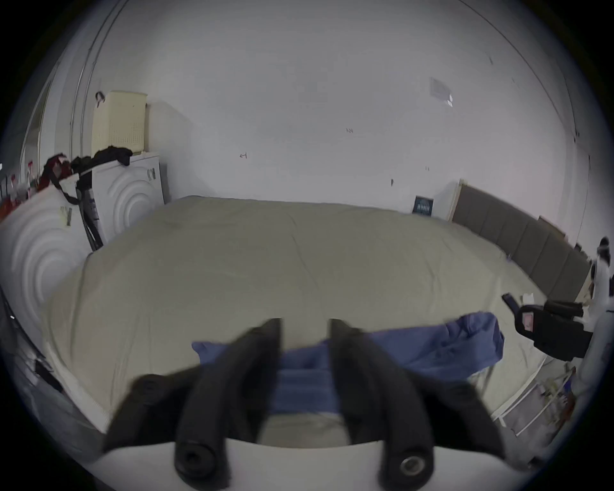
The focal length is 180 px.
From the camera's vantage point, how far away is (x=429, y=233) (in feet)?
2.623

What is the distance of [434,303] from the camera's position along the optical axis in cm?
38.1

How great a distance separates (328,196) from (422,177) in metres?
0.712

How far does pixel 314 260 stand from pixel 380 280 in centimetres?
19.1

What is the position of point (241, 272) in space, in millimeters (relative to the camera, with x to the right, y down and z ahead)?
(-165, 66, 435)

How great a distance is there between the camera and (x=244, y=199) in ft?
3.363

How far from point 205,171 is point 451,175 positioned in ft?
5.919

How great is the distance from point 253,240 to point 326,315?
357mm

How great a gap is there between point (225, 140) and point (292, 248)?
91.0 centimetres

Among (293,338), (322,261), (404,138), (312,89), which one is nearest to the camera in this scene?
(293,338)

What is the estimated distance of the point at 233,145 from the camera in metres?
0.969

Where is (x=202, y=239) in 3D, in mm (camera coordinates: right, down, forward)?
(-357, -23, 553)

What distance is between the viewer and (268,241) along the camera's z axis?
58.6 cm

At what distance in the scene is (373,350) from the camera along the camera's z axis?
0.072 m

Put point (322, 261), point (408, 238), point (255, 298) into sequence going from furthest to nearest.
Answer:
point (408, 238) > point (322, 261) > point (255, 298)

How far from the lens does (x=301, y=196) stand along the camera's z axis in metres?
1.140

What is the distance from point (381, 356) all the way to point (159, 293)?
46.3 cm

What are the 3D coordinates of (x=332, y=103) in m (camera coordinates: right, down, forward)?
(0.150, -0.853, 0.861)

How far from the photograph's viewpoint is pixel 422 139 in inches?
37.05

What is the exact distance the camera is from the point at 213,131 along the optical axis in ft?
2.989

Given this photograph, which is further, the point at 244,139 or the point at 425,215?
the point at 425,215

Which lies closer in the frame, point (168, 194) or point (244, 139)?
point (244, 139)

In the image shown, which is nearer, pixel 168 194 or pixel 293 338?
pixel 293 338
